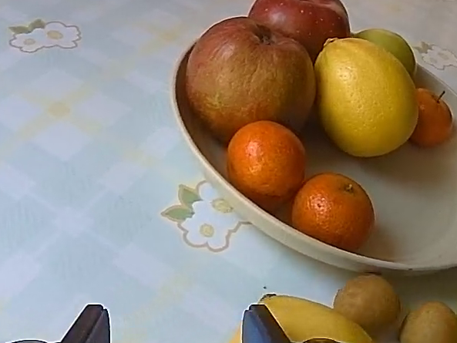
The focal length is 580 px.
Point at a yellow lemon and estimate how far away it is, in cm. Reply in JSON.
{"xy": [366, 91], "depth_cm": 26.7}
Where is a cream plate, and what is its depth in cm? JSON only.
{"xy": [443, 199], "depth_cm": 29.4}
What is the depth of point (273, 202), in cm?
24.8
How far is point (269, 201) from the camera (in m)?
0.246
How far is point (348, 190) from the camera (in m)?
0.240
